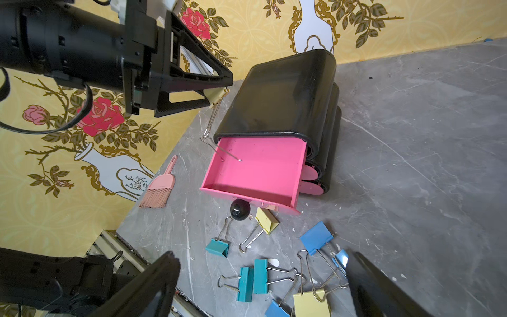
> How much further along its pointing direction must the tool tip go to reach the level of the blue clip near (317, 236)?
Looks like 16.4 cm.
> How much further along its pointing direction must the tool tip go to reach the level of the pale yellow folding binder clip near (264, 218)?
Looks like 21.9 cm.
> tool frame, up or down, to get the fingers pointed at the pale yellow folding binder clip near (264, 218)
Move the gripper down.
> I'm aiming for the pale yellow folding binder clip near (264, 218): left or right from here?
Should be right.
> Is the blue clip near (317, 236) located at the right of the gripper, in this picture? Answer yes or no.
Yes
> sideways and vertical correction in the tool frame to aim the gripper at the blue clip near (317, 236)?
Move the gripper 10.3 cm right and 16.6 cm down.
